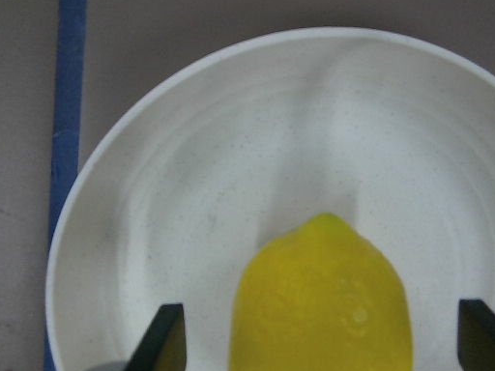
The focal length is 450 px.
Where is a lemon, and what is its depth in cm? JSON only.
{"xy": [320, 316], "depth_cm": 12.5}
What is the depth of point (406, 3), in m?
0.169
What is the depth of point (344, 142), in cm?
17.3
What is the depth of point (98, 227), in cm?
16.1
